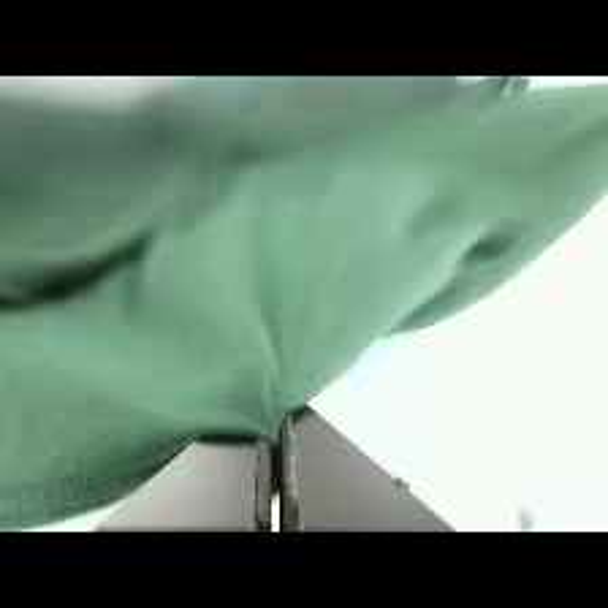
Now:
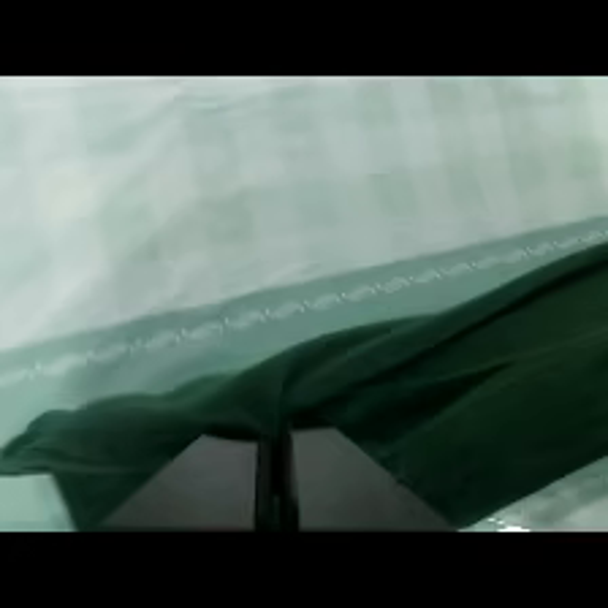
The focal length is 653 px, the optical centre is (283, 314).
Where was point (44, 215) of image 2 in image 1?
out of view
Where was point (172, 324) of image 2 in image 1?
out of view
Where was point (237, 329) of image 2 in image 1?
out of view
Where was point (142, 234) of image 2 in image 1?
out of view
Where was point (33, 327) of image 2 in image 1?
out of view
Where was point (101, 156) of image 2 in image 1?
out of view
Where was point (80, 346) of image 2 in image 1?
out of view
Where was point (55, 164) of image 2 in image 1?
out of view
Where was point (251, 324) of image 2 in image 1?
out of view
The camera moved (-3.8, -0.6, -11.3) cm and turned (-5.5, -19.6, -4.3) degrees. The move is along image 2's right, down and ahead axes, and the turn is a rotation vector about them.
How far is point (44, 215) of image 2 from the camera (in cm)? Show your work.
In image 1: out of view, so can't triangulate
Depth by eye ≈ 44.8 cm
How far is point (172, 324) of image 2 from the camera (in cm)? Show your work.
In image 1: out of view, so can't triangulate
Depth by eye ≈ 47.2 cm
